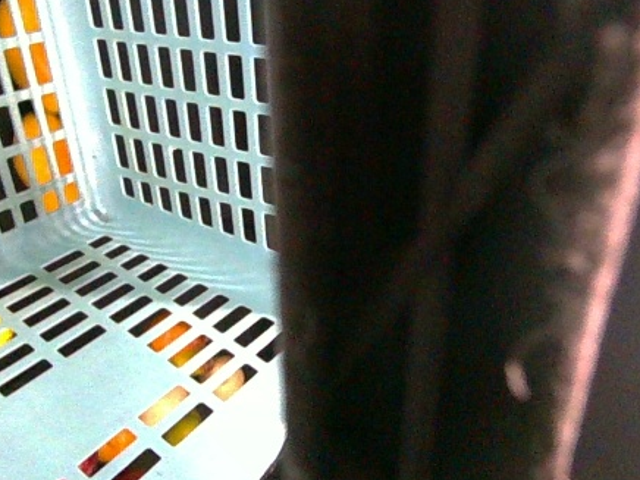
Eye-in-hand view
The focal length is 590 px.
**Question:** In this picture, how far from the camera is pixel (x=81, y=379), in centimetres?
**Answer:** 26.3 centimetres

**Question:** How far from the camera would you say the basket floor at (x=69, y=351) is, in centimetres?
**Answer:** 27.7 centimetres

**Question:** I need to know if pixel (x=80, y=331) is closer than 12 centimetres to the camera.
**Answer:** nope

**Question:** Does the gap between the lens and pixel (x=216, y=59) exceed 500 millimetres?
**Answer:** nope

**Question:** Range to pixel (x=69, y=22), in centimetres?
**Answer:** 31.2 centimetres

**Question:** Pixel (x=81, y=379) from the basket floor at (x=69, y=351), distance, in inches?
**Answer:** 0.8 inches

